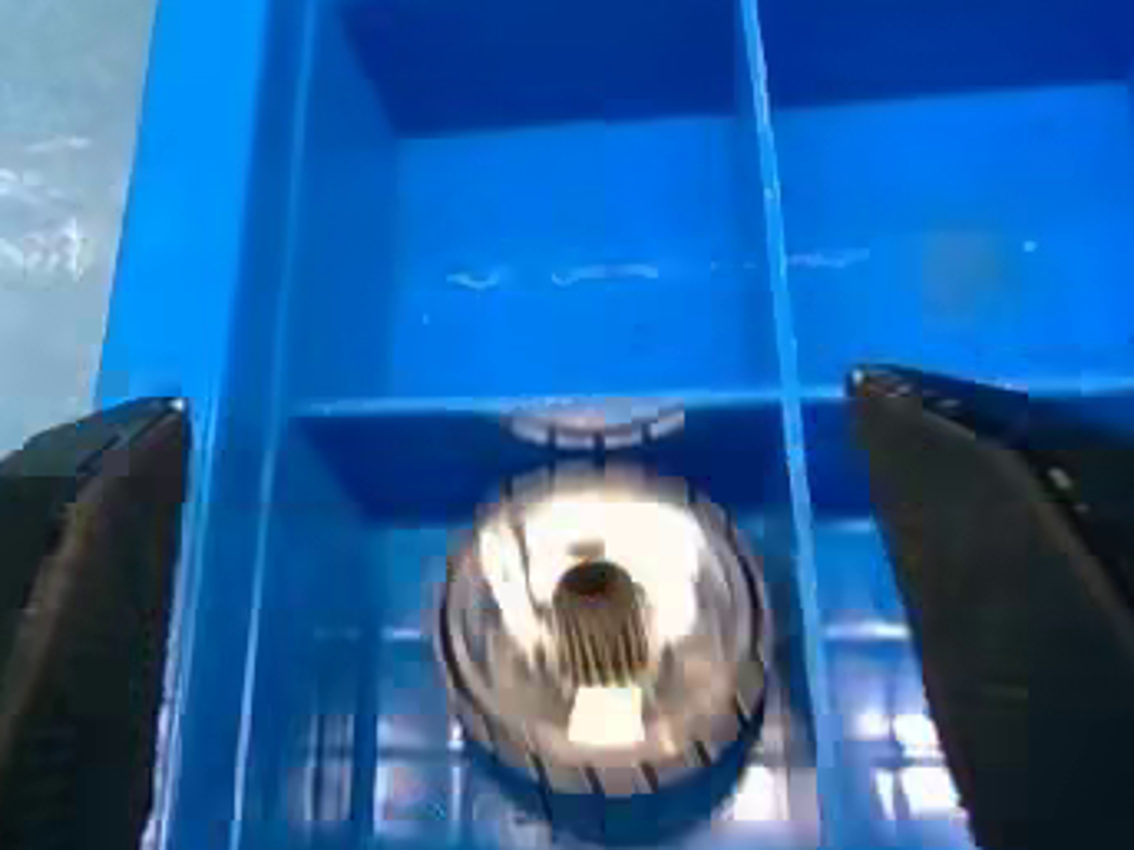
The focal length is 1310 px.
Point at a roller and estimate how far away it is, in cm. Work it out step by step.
Location: (606, 653)
Edge pixels: (437, 655), (767, 608)
Apparent size = √((767 − 437)² + (655 − 608)²) = 333 px
Physical size ≈ 3.6 cm
Distance = focal length × physical size / apparent size = 1310 × 3.6 / 333 = 14.2 cm
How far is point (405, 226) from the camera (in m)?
0.199
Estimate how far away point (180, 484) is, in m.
0.103
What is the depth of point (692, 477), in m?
0.156
